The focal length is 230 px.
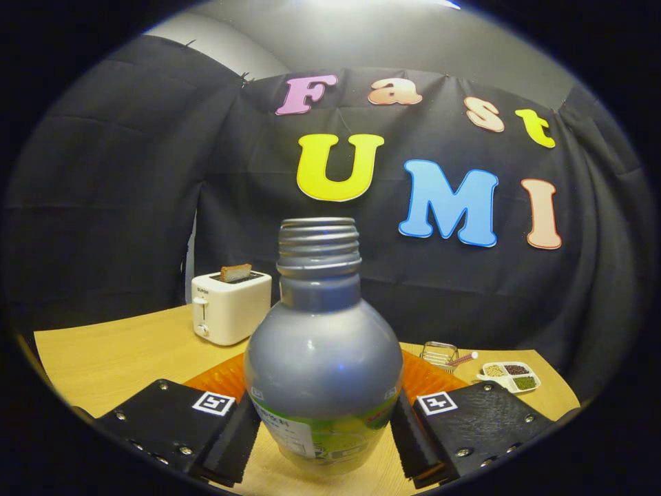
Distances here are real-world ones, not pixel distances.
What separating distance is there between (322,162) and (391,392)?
850mm

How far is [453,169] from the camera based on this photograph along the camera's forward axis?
65.2 centimetres

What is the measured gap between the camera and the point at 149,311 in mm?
776

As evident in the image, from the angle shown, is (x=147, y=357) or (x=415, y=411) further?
(x=147, y=357)

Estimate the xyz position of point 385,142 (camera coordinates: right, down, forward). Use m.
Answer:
(0.202, -0.443, 0.730)

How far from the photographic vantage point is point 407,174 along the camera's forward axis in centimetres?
70.2

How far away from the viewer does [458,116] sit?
2.115 feet

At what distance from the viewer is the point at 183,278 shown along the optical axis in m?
0.981

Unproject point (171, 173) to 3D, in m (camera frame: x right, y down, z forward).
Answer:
(-0.754, -0.419, 0.832)

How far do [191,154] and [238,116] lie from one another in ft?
1.183

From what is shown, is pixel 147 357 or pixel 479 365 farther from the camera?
pixel 479 365

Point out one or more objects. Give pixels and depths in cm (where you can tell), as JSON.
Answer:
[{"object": "white toaster", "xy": [228, 306], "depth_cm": 43.9}, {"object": "white divided dish", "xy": [509, 377]}, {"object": "bottle", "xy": [322, 358], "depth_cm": 6.6}, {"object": "small clear cup", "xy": [438, 353]}, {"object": "wooden table", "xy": [111, 355]}, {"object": "orange ribbed coaster", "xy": [218, 377], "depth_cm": 8.4}]

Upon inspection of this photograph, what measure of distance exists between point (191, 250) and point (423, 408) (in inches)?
48.62

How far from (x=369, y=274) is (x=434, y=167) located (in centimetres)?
48.1

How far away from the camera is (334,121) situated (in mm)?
796

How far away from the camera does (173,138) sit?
0.777 meters

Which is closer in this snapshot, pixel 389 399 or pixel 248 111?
pixel 389 399

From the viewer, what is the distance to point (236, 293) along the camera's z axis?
455 millimetres
